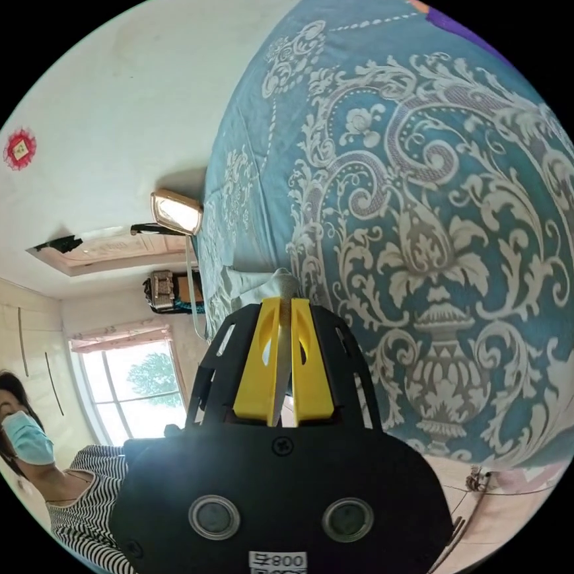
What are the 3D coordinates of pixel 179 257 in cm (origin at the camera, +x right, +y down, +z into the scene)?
(-157.4, -45.1, 246.6)

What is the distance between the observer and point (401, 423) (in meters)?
0.132

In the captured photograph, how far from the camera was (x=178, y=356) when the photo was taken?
3.186 metres

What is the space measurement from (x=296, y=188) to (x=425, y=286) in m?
0.226

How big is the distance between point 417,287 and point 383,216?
0.234 feet

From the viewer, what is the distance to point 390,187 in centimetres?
14.3

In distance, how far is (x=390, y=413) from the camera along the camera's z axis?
5.67 inches

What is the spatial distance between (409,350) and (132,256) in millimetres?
2987

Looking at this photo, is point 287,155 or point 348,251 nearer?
point 348,251

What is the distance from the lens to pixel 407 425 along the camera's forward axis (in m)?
0.125

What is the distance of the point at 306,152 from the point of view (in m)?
0.236

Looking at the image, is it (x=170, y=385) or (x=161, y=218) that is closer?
(x=161, y=218)

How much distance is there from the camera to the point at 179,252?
2413 millimetres

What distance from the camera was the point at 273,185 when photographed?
0.329 m

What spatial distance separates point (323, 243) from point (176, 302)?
308.7 centimetres

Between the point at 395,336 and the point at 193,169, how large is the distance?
128.4cm

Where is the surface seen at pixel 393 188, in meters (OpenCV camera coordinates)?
(0.095, -0.090, 0.140)

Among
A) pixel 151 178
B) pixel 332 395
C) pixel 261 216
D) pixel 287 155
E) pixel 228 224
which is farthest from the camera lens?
pixel 151 178

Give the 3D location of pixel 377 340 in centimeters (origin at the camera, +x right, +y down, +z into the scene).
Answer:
(9.0, 5.2, 16.7)

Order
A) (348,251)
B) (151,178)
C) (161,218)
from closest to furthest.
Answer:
(348,251) < (151,178) < (161,218)

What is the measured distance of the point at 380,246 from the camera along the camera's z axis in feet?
0.531

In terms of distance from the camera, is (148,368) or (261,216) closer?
(261,216)

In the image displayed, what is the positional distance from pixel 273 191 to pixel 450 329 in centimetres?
34.3
